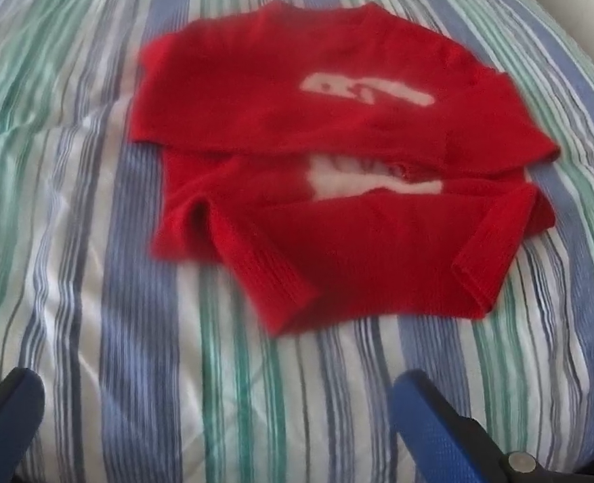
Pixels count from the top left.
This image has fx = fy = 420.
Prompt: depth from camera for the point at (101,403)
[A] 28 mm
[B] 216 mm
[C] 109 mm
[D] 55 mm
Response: B

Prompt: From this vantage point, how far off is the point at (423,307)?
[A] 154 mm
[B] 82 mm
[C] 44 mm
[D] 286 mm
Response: D

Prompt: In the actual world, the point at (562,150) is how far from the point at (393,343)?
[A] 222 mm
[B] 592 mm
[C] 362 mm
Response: C

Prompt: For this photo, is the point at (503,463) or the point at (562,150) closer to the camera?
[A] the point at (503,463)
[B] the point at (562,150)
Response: A

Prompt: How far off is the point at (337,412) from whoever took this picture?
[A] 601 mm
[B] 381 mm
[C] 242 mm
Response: C

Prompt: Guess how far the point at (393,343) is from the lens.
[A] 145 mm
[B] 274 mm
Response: B

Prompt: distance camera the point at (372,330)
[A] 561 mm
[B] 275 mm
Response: B

